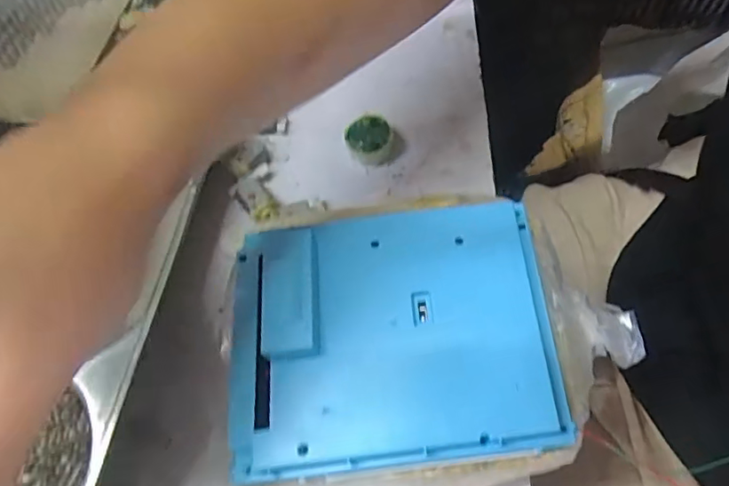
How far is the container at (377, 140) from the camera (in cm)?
37.3
